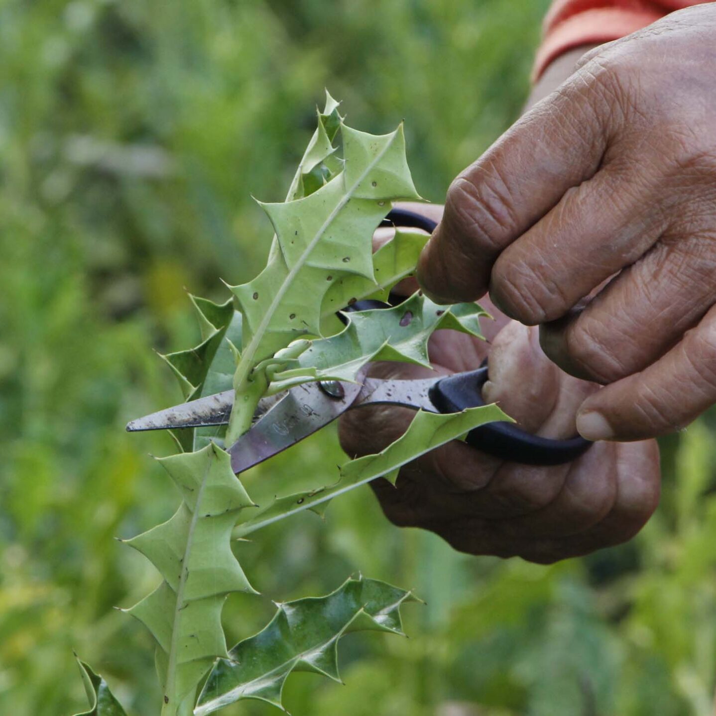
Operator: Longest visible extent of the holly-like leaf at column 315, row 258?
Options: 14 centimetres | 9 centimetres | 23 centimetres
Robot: 9 centimetres
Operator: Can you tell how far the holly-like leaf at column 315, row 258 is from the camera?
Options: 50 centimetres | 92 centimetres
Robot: 50 centimetres
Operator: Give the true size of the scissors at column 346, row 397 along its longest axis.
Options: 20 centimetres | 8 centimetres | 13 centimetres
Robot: 13 centimetres
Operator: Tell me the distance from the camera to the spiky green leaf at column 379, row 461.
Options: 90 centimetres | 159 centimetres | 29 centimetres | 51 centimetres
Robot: 51 centimetres
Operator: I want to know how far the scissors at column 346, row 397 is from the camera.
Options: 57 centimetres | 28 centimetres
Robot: 57 centimetres
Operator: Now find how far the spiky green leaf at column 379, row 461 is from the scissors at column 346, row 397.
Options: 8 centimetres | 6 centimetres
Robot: 6 centimetres
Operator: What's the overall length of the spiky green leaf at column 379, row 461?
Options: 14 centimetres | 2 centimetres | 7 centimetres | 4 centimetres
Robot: 7 centimetres
